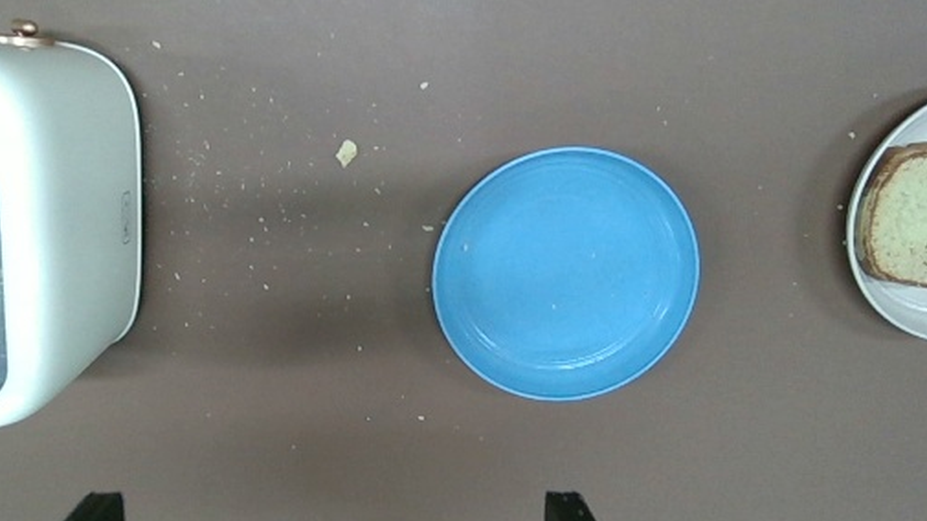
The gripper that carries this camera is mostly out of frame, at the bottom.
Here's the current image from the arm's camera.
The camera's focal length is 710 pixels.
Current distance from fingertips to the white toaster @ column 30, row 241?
0.296 m.
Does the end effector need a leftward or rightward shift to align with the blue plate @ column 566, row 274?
Right.
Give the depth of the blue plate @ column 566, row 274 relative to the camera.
0.547 m.
